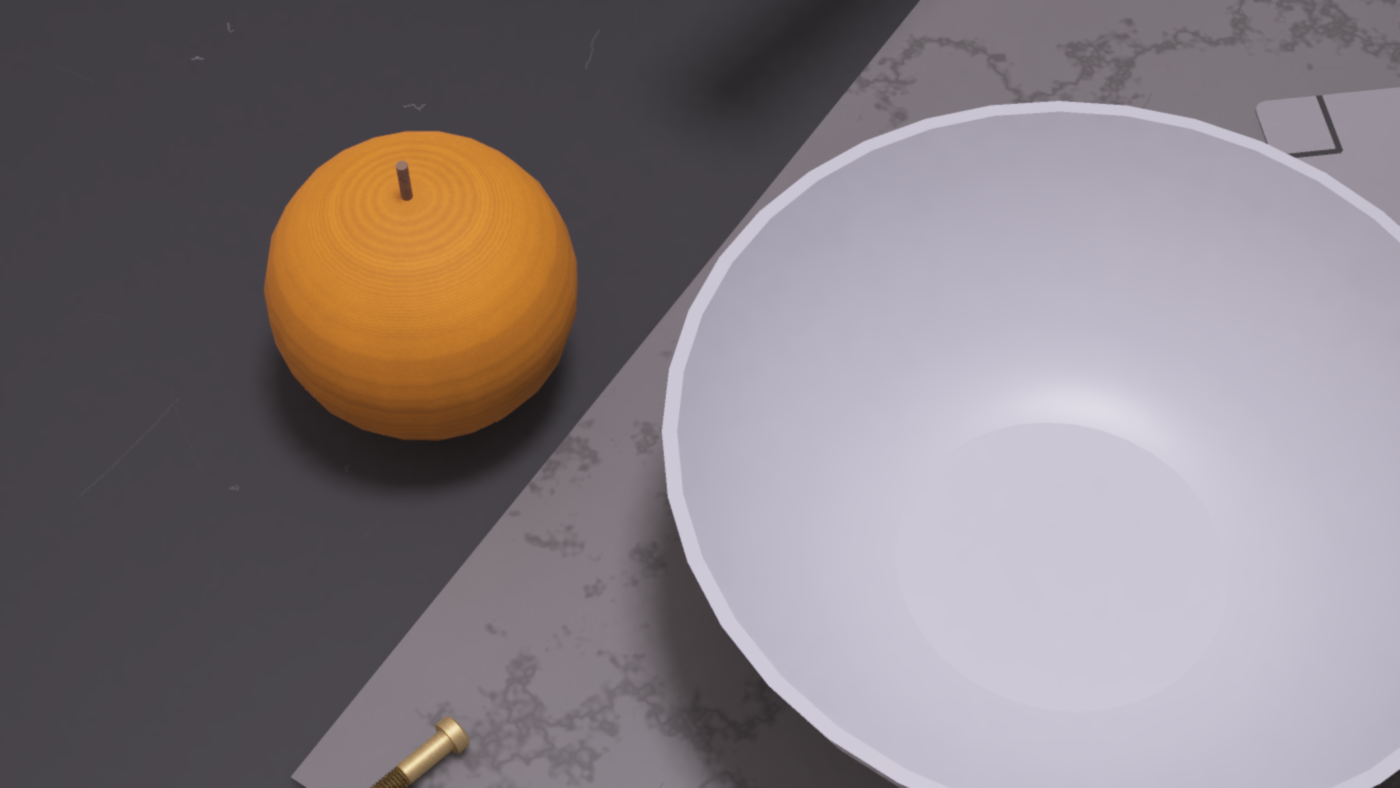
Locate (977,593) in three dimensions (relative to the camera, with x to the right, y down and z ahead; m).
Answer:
(0.060, 0.043, 0.474)

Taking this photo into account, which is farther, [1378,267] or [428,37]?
[428,37]

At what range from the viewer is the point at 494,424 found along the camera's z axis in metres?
0.51

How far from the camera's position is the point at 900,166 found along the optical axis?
481 mm

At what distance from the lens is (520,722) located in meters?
0.46

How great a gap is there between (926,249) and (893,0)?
0.11m

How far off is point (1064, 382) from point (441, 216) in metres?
0.15

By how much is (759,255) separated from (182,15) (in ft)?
0.65

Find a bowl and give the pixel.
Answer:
(1057, 455)

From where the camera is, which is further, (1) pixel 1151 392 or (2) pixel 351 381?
(1) pixel 1151 392

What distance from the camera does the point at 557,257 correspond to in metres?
0.47

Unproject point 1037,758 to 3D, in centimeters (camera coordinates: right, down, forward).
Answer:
(6.9, 7.4, 44.8)

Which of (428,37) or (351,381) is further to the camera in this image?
(428,37)

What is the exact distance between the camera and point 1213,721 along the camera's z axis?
0.45m

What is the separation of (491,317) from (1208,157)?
0.16m

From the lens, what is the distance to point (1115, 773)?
44.3 cm

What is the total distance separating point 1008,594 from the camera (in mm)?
474

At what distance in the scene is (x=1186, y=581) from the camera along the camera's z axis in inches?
18.74
